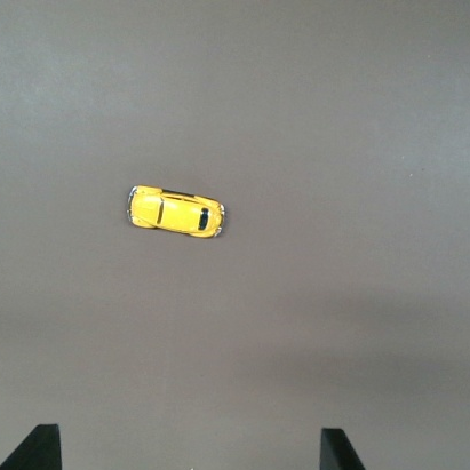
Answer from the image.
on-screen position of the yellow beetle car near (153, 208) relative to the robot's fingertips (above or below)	above
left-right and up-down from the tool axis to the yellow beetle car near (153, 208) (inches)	left by 2.5, up by 3.8
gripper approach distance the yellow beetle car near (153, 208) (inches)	13.6
